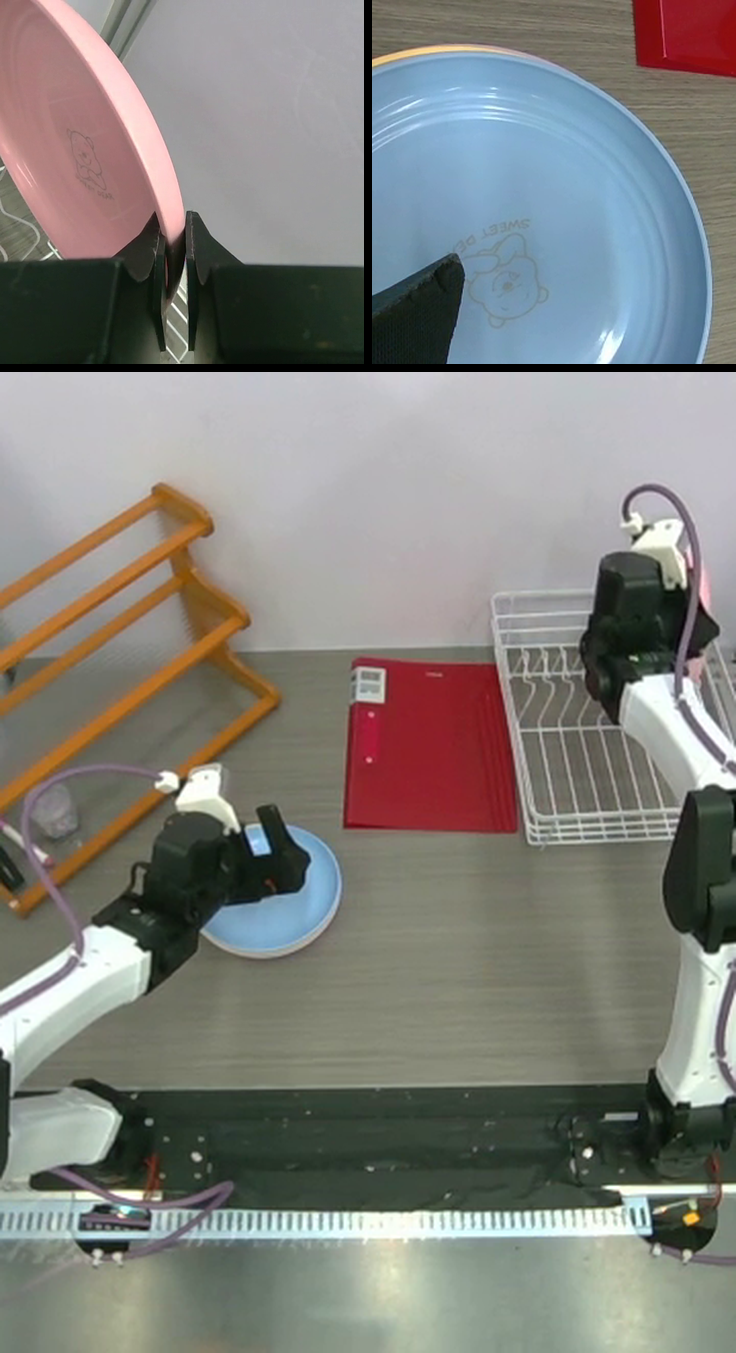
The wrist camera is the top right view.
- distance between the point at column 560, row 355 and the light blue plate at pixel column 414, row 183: 11 cm.
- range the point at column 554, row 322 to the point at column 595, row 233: 5 cm.
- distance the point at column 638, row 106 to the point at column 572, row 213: 8 cm.
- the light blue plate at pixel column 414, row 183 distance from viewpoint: 22 cm.
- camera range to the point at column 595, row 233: 24 cm.
